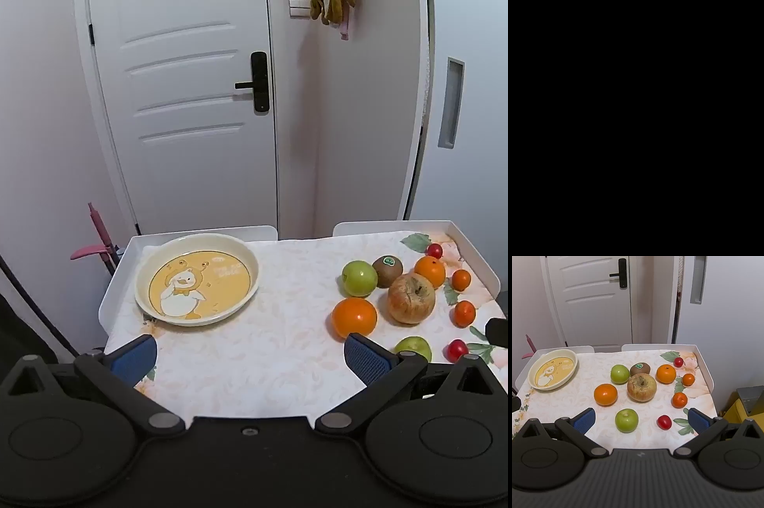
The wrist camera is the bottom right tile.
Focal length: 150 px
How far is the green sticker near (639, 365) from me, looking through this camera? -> 16.7 inches.
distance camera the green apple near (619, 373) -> 15.6 inches.
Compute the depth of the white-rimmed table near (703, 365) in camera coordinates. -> 17.3 inches.
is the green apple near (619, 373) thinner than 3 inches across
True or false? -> True.
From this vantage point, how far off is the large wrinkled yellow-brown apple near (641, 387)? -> 13.5 inches.
